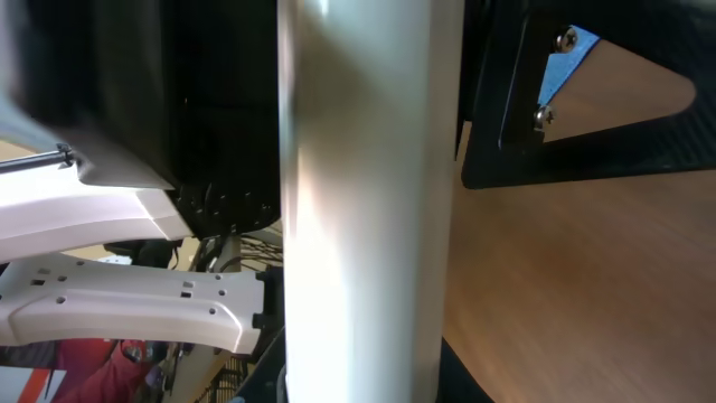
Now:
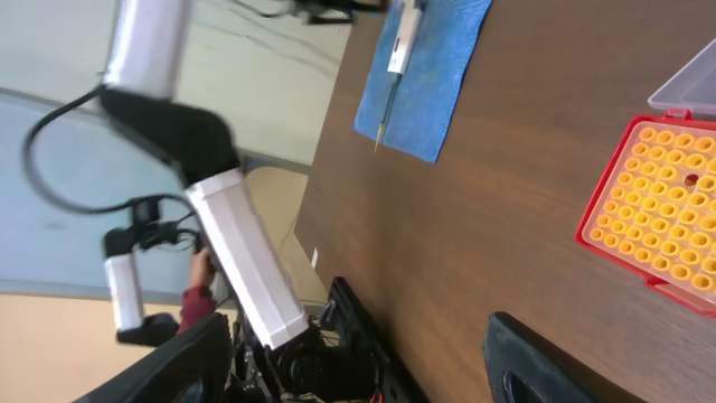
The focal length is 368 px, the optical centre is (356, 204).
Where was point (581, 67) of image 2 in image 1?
out of view
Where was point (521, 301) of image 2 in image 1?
[590, 333]
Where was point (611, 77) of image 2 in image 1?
out of view
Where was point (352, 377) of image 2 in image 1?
on the gripper
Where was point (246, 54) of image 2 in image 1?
out of view
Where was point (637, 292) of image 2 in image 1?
out of view
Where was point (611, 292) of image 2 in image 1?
out of view
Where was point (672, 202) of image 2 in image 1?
out of view
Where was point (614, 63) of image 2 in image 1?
out of view
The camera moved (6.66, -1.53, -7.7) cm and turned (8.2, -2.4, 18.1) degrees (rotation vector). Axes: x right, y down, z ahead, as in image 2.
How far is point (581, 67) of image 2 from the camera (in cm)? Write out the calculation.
Same point in image 1: out of view, so can't triangulate
Depth by eye ≈ 32.8 cm
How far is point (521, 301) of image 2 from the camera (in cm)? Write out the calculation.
Same point in image 1: (590, 333)
Lens distortion: small
With the camera's turn undone = (590, 333) rotated by (-8.2, 2.4, -18.1) degrees = (664, 309)
Disparity in x = 664 - 521 = 143 px
Pixels from centre = 664 - 356 = 308 px
Depth = (focal length * move right - pixels from centre * move ahead) / disparity = (368 * 6.66 - 308 * (-7.7)) / 143 = (2450.88 - (-2371.6)) / 143 = 4822.48 / 143 = 33.7 cm
